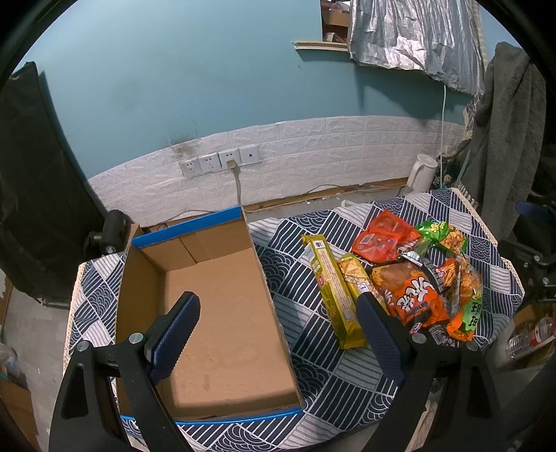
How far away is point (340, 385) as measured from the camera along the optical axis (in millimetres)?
238

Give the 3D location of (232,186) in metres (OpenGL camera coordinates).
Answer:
(-0.201, 0.219, -0.937)

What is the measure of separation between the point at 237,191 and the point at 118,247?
625 mm

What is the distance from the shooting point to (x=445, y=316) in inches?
9.81

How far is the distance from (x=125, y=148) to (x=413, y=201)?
1.039m

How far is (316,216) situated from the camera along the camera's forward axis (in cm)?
44.8

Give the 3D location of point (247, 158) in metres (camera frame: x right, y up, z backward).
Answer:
(-0.121, 0.319, -0.845)

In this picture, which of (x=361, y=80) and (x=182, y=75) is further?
(x=361, y=80)

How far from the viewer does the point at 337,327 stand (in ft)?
0.954

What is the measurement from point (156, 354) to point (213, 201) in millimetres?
972

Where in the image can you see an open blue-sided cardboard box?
(222, 313)

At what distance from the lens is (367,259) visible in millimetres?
381

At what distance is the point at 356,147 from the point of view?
88.2 cm

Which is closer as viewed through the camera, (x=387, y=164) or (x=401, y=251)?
(x=401, y=251)

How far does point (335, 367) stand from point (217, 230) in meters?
0.301

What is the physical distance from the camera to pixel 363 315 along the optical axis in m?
0.097

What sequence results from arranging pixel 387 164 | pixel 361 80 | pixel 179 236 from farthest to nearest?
1. pixel 387 164
2. pixel 361 80
3. pixel 179 236

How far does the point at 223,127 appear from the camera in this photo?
72.3 centimetres
